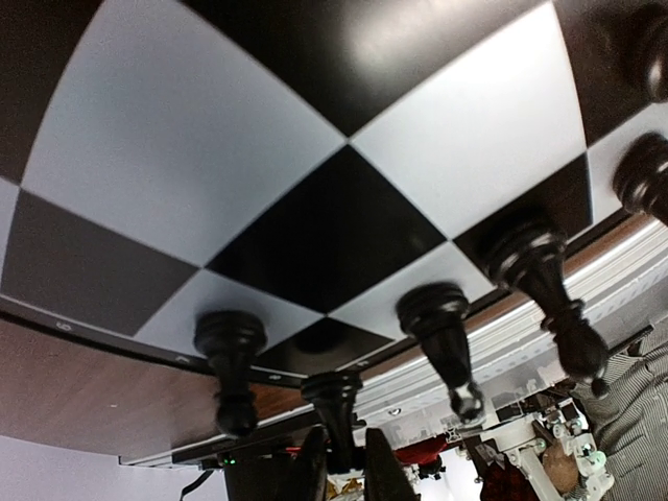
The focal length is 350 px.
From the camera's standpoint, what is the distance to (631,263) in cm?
15.2

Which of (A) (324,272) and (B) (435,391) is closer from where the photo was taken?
(A) (324,272)

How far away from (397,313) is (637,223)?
12.8cm

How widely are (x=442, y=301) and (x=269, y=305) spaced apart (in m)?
0.04

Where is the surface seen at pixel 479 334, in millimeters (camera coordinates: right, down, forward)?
(69, 37, 167)

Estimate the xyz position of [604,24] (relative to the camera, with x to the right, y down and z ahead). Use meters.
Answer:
(0.036, -0.032, 0.031)

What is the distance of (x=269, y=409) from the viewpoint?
0.650ft

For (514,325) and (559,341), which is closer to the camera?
(559,341)

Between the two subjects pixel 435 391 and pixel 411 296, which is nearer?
pixel 411 296

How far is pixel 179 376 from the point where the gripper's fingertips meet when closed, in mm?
79

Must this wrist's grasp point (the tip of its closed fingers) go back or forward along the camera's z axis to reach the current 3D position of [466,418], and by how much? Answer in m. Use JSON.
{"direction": "back", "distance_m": 0.025}

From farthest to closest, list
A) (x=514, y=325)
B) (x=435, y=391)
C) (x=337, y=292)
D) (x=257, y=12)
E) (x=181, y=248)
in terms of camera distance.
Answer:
(x=435, y=391) → (x=514, y=325) → (x=337, y=292) → (x=181, y=248) → (x=257, y=12)

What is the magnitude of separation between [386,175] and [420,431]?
1.714 feet

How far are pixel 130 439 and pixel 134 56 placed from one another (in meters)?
0.29

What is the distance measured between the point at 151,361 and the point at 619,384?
98.5 cm

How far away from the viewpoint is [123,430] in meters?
0.20

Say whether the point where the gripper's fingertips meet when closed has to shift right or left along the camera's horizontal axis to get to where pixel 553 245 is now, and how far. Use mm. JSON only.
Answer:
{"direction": "right", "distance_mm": 40}

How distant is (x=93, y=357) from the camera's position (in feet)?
0.34

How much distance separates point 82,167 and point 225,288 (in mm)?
33

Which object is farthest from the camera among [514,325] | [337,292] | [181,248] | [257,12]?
[514,325]

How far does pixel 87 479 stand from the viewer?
0.886ft

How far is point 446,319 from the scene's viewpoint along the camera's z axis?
75mm

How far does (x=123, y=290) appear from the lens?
54mm

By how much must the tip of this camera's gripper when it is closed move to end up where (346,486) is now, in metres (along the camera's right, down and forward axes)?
(0.006, 0.463, 0.602)

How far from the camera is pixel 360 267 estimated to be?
0.07 meters

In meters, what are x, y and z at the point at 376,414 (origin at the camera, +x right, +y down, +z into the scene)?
(0.026, 0.119, 0.255)

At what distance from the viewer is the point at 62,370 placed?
0.352ft
